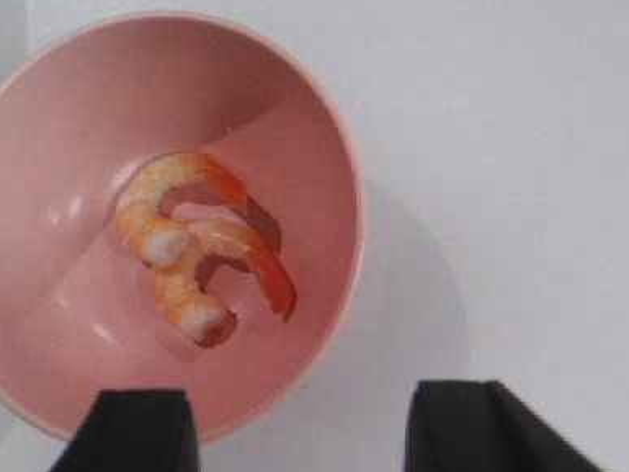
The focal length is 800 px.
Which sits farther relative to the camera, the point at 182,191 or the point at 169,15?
the point at 182,191

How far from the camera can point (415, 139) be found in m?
0.294

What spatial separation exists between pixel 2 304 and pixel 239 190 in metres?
0.086

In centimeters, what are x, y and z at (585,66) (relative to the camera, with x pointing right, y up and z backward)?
(9.6, 6.0, -29.1)

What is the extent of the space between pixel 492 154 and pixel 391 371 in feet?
0.279

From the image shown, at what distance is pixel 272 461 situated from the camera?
11.02 inches

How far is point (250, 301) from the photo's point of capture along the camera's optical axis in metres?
0.281

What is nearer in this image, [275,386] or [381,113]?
[275,386]

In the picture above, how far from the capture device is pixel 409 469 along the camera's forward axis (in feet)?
0.363

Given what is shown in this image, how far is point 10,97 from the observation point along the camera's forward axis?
250 millimetres

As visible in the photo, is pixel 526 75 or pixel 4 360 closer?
pixel 4 360

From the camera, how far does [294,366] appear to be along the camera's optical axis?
23.1cm

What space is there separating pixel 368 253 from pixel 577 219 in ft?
0.238

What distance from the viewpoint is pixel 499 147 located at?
0.290m

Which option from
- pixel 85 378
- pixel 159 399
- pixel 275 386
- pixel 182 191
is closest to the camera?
pixel 159 399

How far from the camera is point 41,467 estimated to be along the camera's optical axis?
0.290 m

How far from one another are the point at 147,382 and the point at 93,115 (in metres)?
0.091

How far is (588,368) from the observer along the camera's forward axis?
27.3cm

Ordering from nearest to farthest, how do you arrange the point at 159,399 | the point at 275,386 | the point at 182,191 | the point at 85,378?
the point at 159,399
the point at 275,386
the point at 85,378
the point at 182,191

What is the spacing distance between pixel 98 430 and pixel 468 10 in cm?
24.3

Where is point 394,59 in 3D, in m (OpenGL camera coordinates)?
(0.030, 0.066, -0.300)

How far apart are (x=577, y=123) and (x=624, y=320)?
0.230 ft

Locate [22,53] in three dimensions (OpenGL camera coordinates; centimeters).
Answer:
(-11.7, 7.3, -31.7)
